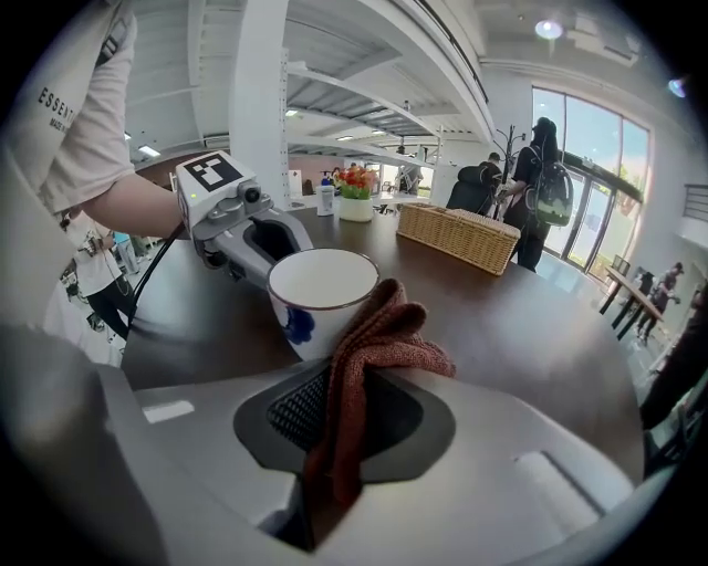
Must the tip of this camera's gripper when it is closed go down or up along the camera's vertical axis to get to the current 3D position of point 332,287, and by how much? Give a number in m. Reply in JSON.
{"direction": "up", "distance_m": 0.046}

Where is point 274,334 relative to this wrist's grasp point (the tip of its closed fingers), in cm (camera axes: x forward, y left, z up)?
(7.0, 8.3, -1.3)

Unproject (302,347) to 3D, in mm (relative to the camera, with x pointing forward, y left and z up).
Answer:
(124, 41, -56)

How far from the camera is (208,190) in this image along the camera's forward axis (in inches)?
4.96

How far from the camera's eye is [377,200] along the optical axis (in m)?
1.403

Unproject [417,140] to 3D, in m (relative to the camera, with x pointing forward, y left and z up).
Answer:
(3.178, -1.531, 3.261)

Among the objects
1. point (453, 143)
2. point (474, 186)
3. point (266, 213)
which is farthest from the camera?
point (453, 143)

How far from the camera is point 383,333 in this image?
0.093 m

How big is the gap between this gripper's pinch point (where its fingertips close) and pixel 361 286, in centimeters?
4.9

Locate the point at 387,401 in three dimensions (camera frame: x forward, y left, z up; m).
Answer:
(0.074, -0.018, -0.065)

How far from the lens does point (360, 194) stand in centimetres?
53.8

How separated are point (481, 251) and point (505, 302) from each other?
0.445ft

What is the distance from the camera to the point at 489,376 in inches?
5.32

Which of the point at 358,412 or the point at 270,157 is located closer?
the point at 358,412

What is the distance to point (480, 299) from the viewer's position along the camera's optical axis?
246 mm

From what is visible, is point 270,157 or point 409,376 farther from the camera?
point 270,157

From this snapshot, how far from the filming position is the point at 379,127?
1577 millimetres

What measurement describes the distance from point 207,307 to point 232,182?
7.01 inches

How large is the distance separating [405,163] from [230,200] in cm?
192.0

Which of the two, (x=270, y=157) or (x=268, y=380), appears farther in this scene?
(x=270, y=157)

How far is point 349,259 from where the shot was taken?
0.135m

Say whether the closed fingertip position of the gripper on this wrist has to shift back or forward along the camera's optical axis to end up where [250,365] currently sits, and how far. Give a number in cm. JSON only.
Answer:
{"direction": "forward", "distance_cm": 3.6}

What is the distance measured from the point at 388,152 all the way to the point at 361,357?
5.385 ft

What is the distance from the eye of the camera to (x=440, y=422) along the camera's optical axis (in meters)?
0.043

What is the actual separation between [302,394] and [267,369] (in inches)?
3.86

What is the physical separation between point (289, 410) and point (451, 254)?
43.8cm

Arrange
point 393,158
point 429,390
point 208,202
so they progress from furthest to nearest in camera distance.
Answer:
point 393,158 > point 208,202 > point 429,390
